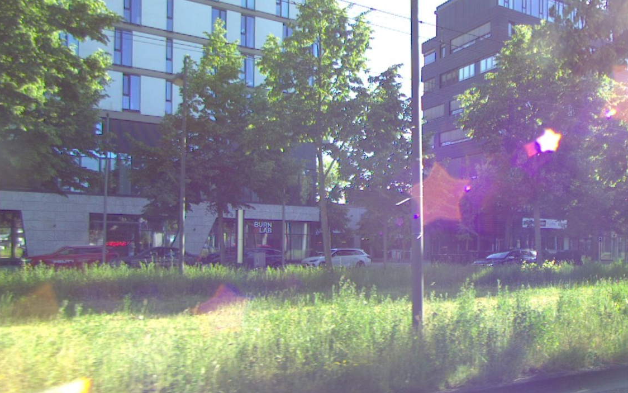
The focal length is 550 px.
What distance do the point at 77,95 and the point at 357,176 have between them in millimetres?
18731

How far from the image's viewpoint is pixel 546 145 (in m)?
22.0

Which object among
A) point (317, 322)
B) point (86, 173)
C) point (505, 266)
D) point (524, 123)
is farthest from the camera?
point (86, 173)

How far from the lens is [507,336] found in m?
5.86

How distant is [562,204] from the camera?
41043 millimetres

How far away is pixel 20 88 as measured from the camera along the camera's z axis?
16.6m

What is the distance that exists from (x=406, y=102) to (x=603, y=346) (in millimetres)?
3525

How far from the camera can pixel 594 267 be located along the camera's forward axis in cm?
2105

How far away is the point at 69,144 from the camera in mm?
25129

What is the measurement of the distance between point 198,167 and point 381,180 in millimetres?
10413

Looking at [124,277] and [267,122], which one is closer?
[124,277]

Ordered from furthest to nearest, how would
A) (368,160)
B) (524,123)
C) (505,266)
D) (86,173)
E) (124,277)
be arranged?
(368,160)
(86,173)
(524,123)
(505,266)
(124,277)

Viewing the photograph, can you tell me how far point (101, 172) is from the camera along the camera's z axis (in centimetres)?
2586

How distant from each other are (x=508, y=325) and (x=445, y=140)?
5835 cm

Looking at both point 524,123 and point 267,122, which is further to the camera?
point 524,123

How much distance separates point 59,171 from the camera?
25779 mm

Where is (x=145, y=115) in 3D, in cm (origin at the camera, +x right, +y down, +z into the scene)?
(-1183, -543, 4064)

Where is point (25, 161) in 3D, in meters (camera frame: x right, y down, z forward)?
(-11.05, -1.23, 22.42)

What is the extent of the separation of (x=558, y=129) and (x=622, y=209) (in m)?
22.0

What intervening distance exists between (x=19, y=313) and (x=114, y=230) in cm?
3816

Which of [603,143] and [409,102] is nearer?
[409,102]

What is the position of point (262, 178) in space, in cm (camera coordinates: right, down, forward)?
(-247, -82, 2757)

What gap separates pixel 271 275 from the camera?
1551 cm
